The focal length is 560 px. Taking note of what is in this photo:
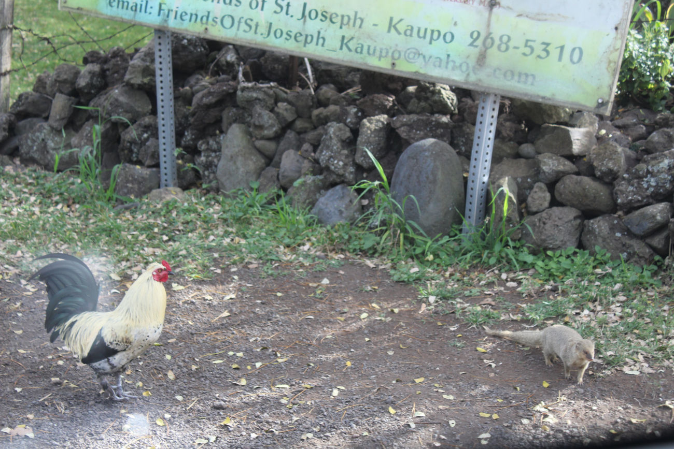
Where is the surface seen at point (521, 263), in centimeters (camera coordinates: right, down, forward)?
(159, 34, 482)

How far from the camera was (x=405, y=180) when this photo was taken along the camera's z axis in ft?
17.1

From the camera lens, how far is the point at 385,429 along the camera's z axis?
3.14 meters

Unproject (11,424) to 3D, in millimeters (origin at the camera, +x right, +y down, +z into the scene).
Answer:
(-1812, 1118, 3129)

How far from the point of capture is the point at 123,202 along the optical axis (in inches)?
244

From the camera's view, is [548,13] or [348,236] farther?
[348,236]

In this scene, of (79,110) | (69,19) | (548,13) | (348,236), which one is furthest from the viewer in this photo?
(69,19)

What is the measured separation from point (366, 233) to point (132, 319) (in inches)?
106

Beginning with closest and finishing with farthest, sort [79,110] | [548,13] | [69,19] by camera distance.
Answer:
[548,13]
[79,110]
[69,19]

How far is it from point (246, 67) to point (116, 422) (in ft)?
14.5

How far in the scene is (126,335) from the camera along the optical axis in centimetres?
310

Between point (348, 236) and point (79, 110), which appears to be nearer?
point (348, 236)

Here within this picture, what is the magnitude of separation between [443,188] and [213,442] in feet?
10.0

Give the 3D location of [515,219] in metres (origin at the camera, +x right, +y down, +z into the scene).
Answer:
(1.57, -0.04, 4.94)

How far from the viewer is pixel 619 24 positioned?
14.2ft

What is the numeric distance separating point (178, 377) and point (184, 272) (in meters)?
1.36

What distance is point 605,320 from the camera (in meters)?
4.05

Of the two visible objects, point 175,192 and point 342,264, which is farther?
point 175,192

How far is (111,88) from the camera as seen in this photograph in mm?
6793

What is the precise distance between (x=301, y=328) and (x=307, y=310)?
0.25 metres

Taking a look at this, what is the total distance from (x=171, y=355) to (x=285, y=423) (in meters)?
1.10

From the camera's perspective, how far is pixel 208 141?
6473mm

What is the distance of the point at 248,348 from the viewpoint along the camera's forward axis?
3.98 metres
